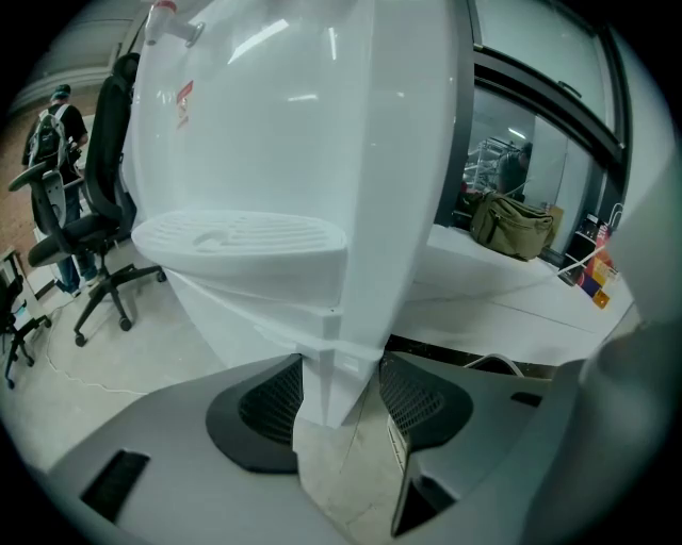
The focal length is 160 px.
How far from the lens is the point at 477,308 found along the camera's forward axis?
334mm

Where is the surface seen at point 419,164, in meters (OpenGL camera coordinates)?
(0.027, 0.037, -0.046)

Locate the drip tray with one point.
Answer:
(240,235)

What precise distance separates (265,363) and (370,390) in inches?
17.13

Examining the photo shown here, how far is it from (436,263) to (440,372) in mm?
316

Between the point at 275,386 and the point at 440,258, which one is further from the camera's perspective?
the point at 440,258

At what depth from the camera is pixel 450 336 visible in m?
0.395

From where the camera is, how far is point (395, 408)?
0.280 feet

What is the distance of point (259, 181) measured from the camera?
9.6 centimetres

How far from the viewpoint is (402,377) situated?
0.084 m

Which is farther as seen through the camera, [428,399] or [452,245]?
[452,245]

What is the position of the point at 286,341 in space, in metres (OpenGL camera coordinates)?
(-0.039, -0.050, -0.110)

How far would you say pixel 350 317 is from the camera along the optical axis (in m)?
0.088

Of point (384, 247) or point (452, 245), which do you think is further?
point (452, 245)

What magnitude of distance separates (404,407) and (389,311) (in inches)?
2.56

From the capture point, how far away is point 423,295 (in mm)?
370

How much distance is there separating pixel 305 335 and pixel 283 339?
0.063 feet

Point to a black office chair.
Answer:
[97,214]

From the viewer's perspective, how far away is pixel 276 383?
0.074m

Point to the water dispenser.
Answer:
(289, 139)
